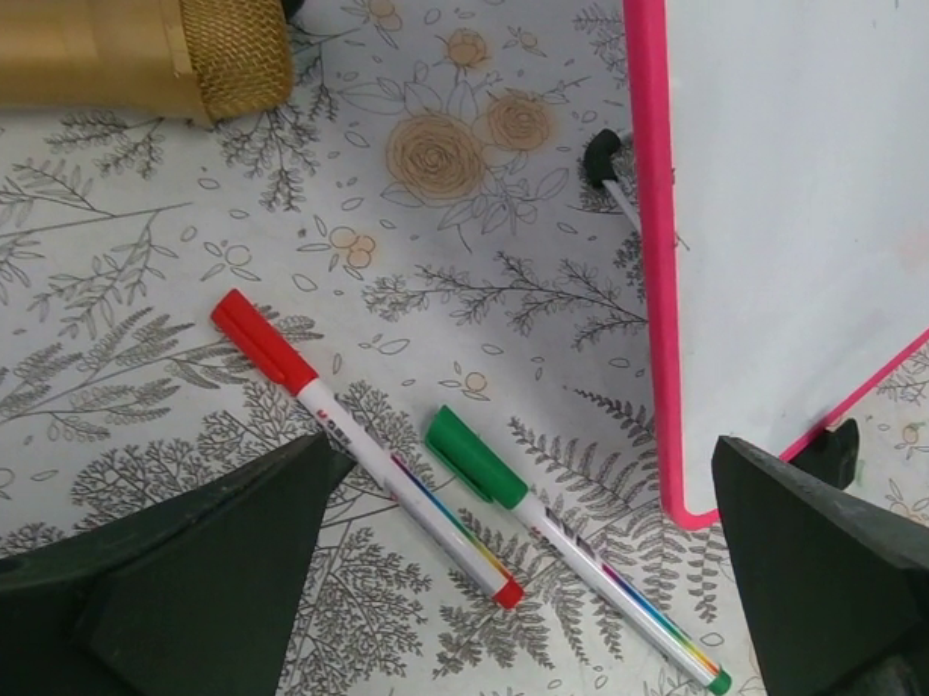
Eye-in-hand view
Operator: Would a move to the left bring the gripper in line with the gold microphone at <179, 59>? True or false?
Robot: True
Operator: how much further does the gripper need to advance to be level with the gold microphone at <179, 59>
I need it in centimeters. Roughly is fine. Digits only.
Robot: 12
